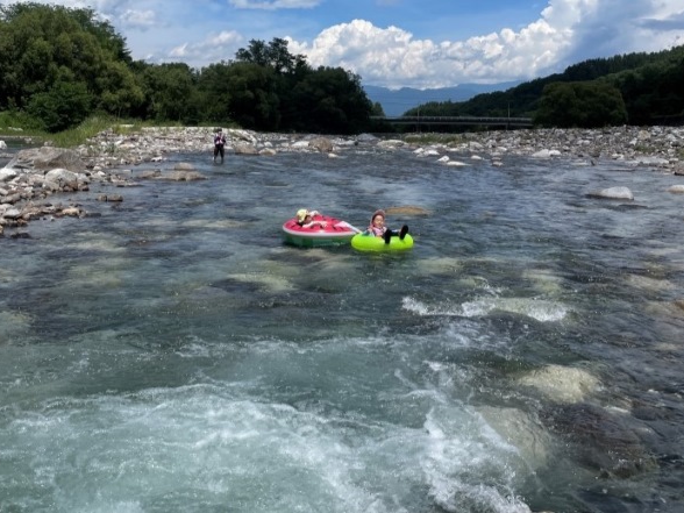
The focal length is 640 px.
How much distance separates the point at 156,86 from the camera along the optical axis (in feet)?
212

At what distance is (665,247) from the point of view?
1484cm

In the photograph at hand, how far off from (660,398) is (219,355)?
519 centimetres

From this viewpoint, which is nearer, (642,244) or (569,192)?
(642,244)

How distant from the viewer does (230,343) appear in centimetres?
849

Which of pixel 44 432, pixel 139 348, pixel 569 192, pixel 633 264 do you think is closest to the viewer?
pixel 44 432

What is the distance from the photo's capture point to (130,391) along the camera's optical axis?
277 inches

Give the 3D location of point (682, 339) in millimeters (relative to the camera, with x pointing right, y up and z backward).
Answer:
(4759, -1156, -9161)

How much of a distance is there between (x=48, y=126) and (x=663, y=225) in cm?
3890

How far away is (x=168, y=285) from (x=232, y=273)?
51.8 inches

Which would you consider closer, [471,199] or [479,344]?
[479,344]

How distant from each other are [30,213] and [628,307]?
13.7 metres

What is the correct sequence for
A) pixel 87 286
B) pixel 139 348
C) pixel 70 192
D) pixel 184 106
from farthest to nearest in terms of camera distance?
pixel 184 106, pixel 70 192, pixel 87 286, pixel 139 348

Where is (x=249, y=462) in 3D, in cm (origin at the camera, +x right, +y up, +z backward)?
(-83, -185, -575)

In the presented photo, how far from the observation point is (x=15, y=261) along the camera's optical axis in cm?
1214

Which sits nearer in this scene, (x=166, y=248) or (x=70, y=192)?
(x=166, y=248)

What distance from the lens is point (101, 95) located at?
56301 millimetres

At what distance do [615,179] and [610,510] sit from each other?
82.7 ft

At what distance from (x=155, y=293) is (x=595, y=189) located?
1969 cm

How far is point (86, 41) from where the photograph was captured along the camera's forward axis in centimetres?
5743

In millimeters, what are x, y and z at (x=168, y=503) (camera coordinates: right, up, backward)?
(-1404, -1990, -5144)

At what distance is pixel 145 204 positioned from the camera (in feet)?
62.4

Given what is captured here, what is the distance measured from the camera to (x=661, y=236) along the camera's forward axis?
1598 cm
